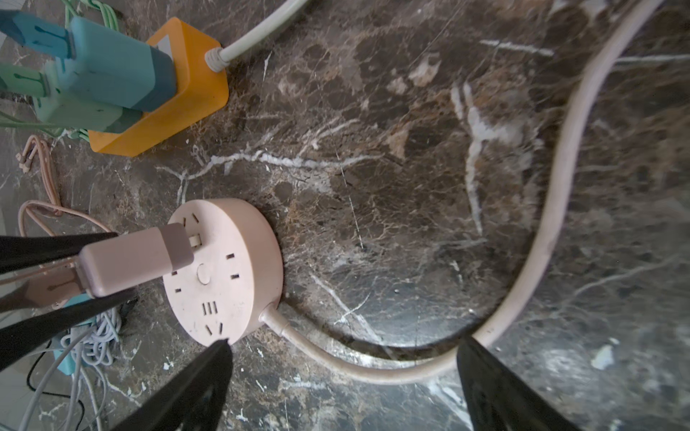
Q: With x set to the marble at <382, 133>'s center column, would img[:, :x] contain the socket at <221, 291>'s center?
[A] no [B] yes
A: B
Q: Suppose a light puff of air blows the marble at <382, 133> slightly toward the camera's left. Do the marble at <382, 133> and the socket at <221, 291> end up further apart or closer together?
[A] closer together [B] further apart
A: A
